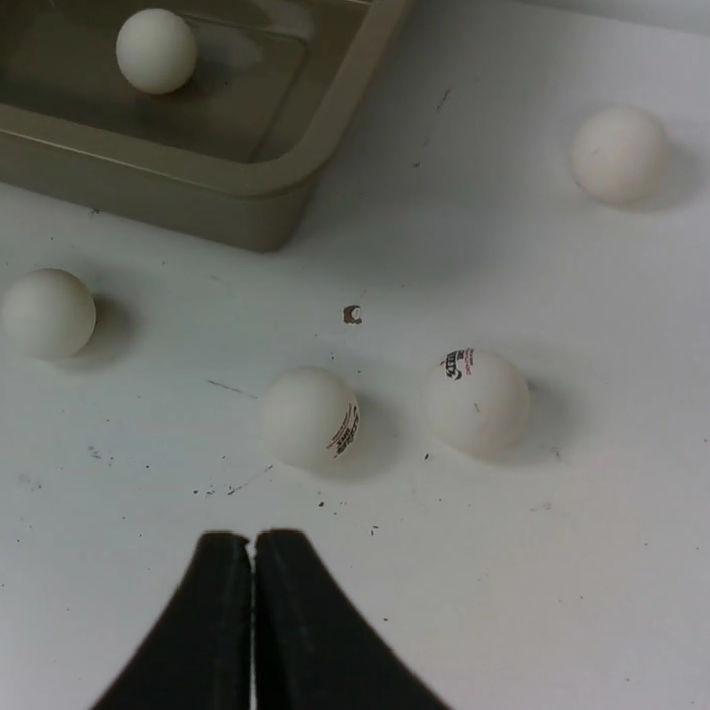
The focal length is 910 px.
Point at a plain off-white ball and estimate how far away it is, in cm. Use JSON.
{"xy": [623, 141], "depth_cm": 38.2}
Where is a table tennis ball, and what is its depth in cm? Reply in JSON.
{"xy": [156, 40], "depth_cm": 44.7}
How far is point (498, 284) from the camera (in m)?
0.399
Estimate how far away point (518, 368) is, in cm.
37.8
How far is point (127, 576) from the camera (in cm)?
36.0
